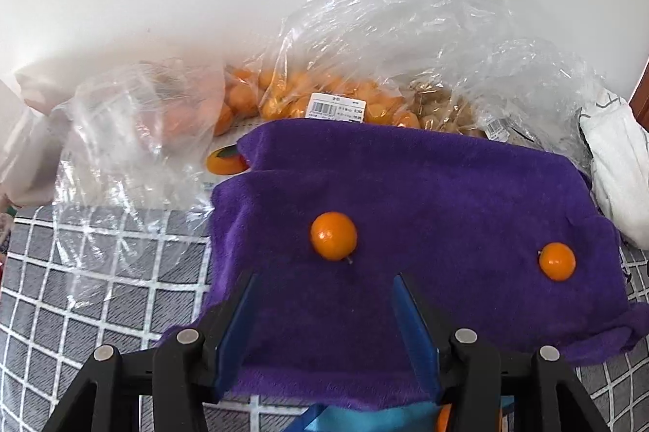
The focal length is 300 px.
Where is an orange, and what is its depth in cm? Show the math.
Pixel: (332, 232)
Endpoints: (333, 212), (333, 260)
Span in the image = 260 - 212 = 48 px
Actual span ≈ 3.3 cm
Distance from the camera = focal length · actual span / span in the image = 300 · 3.3 / 48 = 20.6 cm
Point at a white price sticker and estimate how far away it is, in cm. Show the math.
Pixel: (324, 107)
Endpoints: (308, 105), (364, 109)
Span in the image = √((364 - 308)² + (109 - 105)²) = 56 px
Actual span ≈ 5.6 cm
Distance from the camera = focal length · actual span / span in the image = 300 · 5.6 / 56 = 30.0 cm
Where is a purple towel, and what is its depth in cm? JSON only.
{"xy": [462, 214], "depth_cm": 24.3}
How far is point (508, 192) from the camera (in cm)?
26.1
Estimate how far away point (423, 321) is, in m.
0.08
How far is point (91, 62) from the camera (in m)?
0.30
